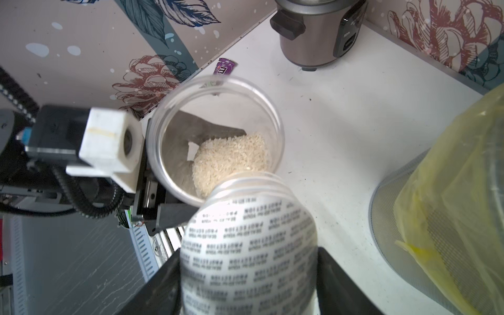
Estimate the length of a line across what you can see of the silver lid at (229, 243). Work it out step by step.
Real size ≈ 6.4 cm
Edge pixels: (181, 243), (317, 243)
Apparent size = 317 - 181 = 136 px
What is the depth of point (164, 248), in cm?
43.4
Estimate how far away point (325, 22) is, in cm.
35.7
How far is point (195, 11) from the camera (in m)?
0.531
